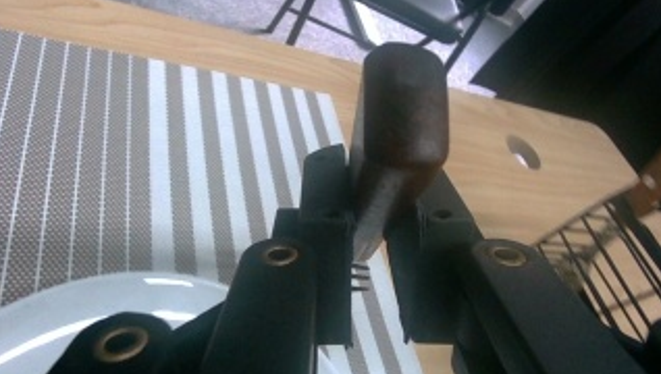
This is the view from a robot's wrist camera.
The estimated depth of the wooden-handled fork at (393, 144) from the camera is 2.7 inches.
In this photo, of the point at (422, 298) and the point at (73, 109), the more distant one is the point at (73, 109).
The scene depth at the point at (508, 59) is 60.2 inches.
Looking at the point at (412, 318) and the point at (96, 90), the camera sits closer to the point at (412, 318).
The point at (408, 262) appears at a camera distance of 3.3 inches.
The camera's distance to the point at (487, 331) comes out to 2.5 inches.
